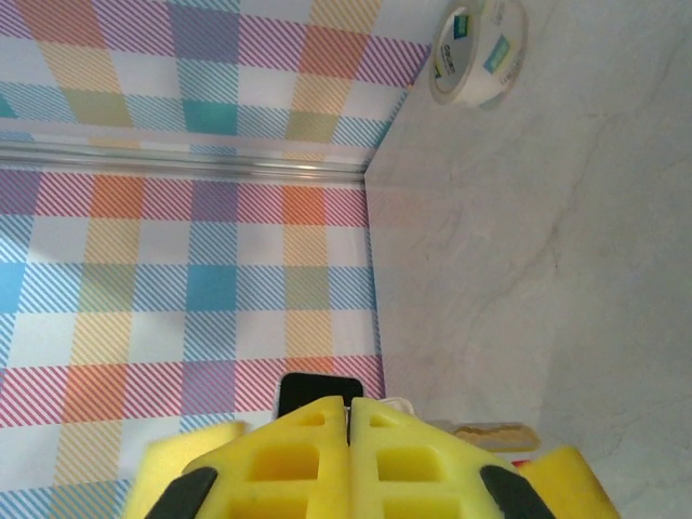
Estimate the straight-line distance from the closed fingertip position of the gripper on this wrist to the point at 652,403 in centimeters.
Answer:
26.0

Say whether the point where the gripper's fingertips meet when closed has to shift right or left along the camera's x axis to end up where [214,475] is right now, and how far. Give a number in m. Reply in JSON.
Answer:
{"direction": "left", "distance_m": 0.020}

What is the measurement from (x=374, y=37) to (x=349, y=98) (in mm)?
129

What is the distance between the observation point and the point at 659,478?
25.6 centimetres

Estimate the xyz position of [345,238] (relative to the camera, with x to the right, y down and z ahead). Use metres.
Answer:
(0.009, -0.046, 0.869)

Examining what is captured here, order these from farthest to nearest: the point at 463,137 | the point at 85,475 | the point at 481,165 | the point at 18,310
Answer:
the point at 18,310, the point at 85,475, the point at 463,137, the point at 481,165

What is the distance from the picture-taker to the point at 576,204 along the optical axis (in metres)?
0.32

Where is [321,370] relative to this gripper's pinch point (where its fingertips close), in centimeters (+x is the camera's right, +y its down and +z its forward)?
(-3.6, 16.3, 67.7)

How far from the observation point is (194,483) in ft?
0.20

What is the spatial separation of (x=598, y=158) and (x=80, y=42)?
2.084 feet

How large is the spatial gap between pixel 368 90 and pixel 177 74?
0.957 ft

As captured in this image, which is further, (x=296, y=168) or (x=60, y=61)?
(x=296, y=168)

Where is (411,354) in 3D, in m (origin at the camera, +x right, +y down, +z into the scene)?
(0.102, 0.135, 0.618)

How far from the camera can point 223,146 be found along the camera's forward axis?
807 mm

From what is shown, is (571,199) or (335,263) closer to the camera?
(571,199)

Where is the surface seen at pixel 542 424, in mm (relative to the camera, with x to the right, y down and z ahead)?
(168, 137, 353)

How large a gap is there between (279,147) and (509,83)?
0.51m

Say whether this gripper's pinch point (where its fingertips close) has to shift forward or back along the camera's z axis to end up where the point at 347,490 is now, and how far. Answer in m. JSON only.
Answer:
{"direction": "back", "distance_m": 0.034}

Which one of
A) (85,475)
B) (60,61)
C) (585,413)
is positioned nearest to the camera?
(585,413)

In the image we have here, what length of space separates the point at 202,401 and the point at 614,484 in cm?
59.7

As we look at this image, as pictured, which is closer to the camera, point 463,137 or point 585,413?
point 585,413

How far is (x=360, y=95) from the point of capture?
0.69 m

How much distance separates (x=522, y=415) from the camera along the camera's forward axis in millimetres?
378

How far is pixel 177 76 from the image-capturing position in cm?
63.2

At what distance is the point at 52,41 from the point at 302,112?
14.21 inches

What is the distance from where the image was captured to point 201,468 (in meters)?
0.06

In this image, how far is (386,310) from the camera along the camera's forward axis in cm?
72.3
